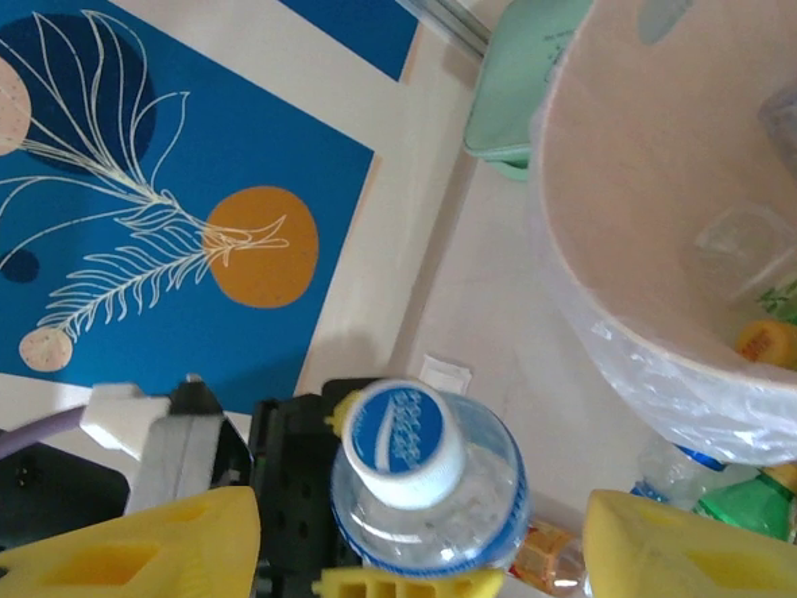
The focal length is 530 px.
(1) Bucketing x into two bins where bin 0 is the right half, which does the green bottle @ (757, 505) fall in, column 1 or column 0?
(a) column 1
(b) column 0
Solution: b
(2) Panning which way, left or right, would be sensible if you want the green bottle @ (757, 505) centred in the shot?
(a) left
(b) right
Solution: b
